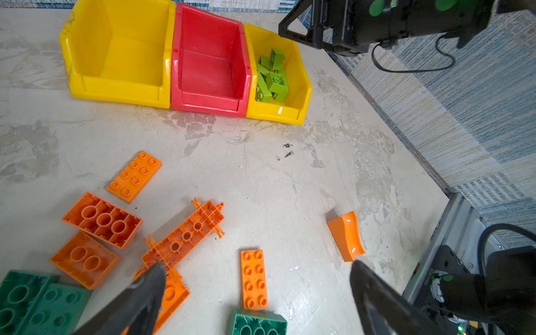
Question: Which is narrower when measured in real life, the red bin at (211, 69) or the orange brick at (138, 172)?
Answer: The orange brick.

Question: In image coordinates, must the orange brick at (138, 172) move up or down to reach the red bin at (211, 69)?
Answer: Up.

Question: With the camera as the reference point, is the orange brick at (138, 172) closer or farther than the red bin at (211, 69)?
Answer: Closer.

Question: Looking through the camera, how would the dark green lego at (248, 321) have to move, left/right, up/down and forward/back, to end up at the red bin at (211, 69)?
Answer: 0.086 metres to the left / 0.354 metres up / 0.176 metres forward.

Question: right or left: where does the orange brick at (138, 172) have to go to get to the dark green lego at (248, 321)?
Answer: Right.

